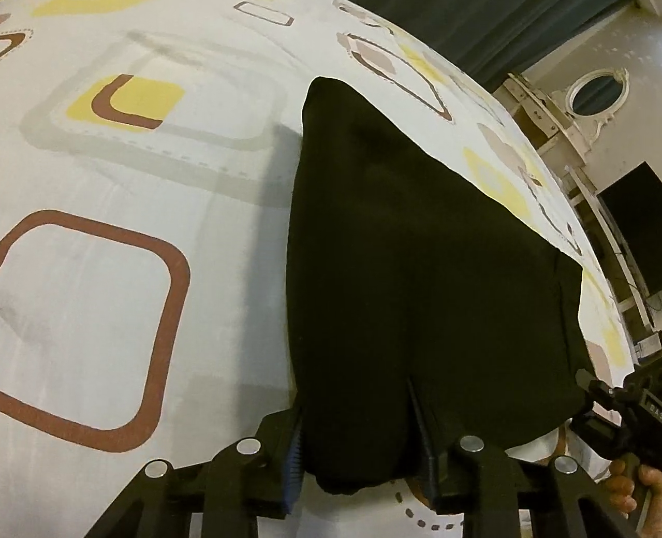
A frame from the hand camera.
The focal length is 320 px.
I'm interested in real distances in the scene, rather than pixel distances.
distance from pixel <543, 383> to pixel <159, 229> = 10 in.
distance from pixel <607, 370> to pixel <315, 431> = 24 in.
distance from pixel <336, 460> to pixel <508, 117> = 64 in.
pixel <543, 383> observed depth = 7 in.
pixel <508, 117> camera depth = 49 in.
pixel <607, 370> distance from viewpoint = 16 in.
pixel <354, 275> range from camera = 5 in.
